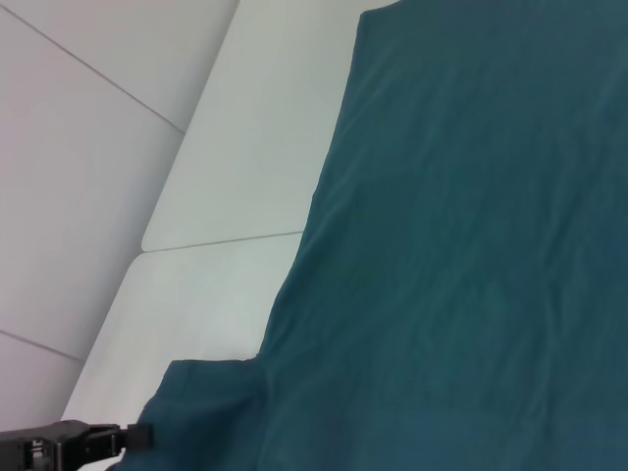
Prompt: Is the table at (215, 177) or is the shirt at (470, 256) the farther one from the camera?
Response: the table

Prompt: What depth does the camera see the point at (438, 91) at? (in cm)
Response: 54.5 centimeters

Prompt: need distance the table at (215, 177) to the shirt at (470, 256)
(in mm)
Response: 439 millimeters

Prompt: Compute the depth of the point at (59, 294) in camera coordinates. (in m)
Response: 0.821 meters

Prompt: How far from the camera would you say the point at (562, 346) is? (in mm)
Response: 355 millimeters

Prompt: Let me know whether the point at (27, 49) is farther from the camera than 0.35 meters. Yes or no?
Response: yes

